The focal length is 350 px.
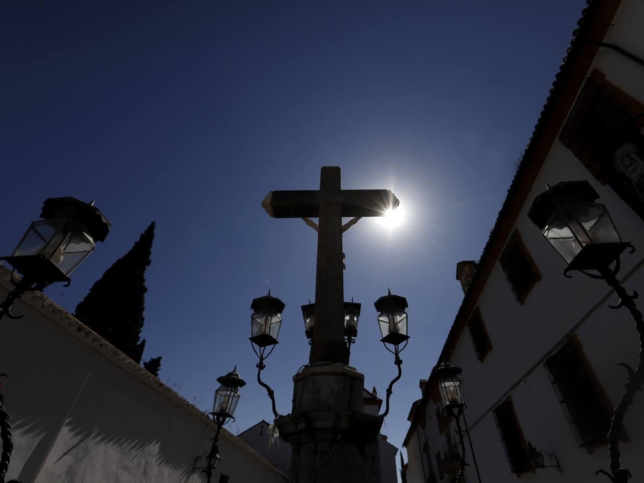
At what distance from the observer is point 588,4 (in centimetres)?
510

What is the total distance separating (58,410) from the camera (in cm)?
620

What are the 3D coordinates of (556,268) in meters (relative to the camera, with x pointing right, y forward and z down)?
(4.43, 6.39, 0.50)

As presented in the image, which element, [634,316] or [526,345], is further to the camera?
[526,345]

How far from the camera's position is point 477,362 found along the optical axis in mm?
10642

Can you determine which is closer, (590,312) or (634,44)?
(634,44)

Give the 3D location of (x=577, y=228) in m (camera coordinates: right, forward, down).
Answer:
(1.75, 2.31, -0.09)

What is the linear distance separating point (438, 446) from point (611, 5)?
53.1ft

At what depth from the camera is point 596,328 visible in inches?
211

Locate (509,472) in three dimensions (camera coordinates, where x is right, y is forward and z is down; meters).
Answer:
(4.73, 8.59, 5.80)

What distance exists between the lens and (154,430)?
882cm

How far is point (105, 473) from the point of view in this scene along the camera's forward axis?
23.4ft

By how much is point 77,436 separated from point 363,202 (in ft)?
22.2

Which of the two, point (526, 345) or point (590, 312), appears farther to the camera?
point (526, 345)

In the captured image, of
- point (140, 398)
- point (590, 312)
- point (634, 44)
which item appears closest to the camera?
point (634, 44)

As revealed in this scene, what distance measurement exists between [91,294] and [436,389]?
17.7 meters

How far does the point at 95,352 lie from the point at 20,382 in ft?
4.96

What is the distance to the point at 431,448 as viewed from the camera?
1653 centimetres

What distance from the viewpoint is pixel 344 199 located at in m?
3.93

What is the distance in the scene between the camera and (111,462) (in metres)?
7.34

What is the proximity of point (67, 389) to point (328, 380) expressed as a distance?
621 centimetres

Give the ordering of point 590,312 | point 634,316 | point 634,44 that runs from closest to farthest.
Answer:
point 634,316 → point 634,44 → point 590,312

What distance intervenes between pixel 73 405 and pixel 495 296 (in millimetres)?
9729
